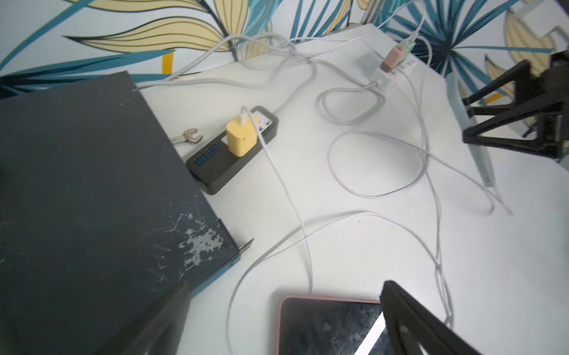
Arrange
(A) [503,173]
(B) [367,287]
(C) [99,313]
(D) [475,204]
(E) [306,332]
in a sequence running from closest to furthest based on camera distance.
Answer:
(C) [99,313] < (E) [306,332] < (B) [367,287] < (D) [475,204] < (A) [503,173]

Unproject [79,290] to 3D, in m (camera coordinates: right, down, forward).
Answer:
(-0.176, 0.092, 0.171)

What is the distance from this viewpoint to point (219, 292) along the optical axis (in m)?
0.23

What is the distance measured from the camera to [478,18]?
1.707ft

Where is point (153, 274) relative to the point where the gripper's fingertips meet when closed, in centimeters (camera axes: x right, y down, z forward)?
(-12.4, 3.7, 9.3)

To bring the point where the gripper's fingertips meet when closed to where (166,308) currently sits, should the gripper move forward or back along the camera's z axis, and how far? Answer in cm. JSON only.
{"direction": "back", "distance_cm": 1.7}

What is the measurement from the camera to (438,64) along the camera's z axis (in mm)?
626

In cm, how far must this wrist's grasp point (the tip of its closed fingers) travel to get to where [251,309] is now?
16.8

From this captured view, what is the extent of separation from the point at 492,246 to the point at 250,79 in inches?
20.69

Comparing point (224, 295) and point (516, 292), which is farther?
point (516, 292)

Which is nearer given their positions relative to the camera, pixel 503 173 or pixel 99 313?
pixel 99 313

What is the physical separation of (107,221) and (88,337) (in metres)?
0.09

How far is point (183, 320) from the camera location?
0.09 m

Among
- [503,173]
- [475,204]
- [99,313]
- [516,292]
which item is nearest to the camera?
[99,313]

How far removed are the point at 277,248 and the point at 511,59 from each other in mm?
742

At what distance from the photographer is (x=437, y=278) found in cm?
29.1

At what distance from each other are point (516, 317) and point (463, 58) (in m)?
0.62

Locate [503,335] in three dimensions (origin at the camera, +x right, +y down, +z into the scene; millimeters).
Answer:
(300, 204, 271)

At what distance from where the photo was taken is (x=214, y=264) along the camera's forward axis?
0.20 metres

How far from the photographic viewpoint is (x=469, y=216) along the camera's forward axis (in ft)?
1.17

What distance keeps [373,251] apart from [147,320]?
29.0cm

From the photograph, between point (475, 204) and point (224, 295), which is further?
point (475, 204)

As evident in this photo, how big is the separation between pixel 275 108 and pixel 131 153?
0.25m

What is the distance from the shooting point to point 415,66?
54.3cm

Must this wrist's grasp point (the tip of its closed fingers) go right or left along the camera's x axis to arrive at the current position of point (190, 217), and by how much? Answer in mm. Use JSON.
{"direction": "left", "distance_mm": 102}

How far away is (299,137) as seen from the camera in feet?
1.20

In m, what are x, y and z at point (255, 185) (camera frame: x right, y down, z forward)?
(-0.044, 0.013, 0.304)
